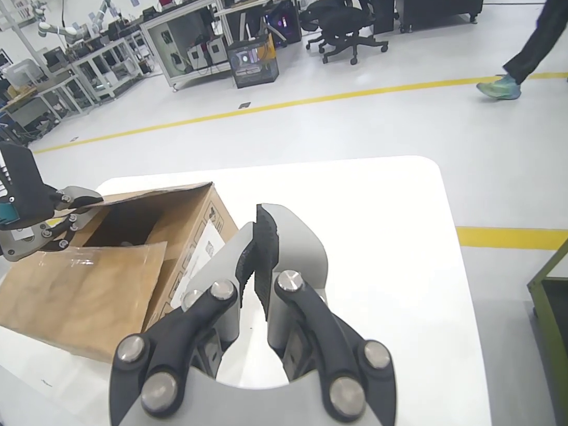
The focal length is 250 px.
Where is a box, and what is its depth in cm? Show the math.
Pixel: (126, 268)
Endpoints: (29, 336), (219, 198)
Span in the image = √((219 - 29)² + (336 - 198)²) = 235 px
Real span ≈ 27.7 cm
Depth = focal length · real span / span in the image = 250 · 27.7 / 235 = 29.5 cm
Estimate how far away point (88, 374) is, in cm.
40.0
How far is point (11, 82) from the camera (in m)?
3.833
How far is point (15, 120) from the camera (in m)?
3.934
